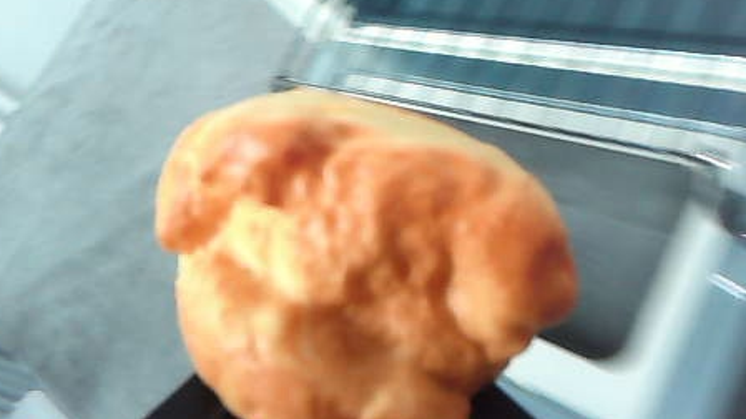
the golden-orange lumpy bread at (374, 256) grip opening: 4.5 cm
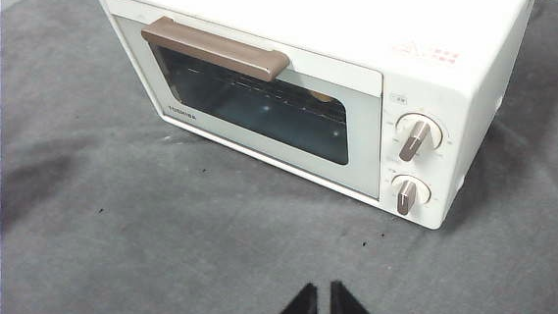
the beige bar handle grip opening: 2.3 cm
